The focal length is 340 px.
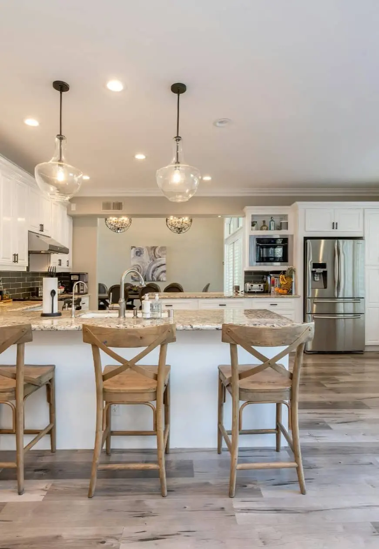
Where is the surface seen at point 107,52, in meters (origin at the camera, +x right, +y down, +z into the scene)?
(-0.52, -1.40, 2.14)

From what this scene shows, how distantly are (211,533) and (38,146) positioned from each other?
12.6ft

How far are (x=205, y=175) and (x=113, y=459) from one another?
3.76 metres

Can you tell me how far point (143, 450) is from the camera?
7.57ft

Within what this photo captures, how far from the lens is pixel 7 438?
2.31 m

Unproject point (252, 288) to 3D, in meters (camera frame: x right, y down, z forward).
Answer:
(1.08, 0.24, 5.82)

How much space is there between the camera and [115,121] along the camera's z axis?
10.2 ft

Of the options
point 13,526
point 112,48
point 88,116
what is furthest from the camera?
point 88,116

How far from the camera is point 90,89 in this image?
257 cm

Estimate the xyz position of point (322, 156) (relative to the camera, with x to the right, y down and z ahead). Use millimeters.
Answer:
(1593, -1414, 4055)

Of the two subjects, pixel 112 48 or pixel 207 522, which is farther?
pixel 112 48

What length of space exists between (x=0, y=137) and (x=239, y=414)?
351 cm

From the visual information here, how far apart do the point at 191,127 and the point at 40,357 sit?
7.90 ft

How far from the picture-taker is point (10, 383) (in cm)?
192

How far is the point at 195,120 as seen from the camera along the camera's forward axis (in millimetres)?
3080

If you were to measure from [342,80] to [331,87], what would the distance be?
0.10 metres

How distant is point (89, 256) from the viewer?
6.08 m

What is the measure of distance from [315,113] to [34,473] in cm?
342

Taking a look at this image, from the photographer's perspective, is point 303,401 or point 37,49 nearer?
point 37,49

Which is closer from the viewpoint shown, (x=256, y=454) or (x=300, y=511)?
(x=300, y=511)

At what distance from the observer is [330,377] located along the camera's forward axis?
13.2 feet

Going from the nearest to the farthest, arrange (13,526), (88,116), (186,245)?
(13,526), (88,116), (186,245)

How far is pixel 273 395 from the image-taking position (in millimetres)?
1856
